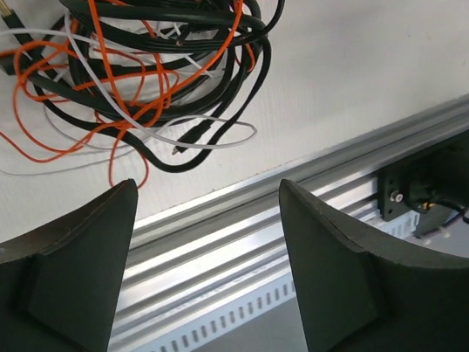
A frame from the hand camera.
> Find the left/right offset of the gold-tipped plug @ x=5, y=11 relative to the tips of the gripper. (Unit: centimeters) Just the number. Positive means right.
-11.6
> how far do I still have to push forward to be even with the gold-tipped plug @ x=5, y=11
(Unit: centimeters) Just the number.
10.2
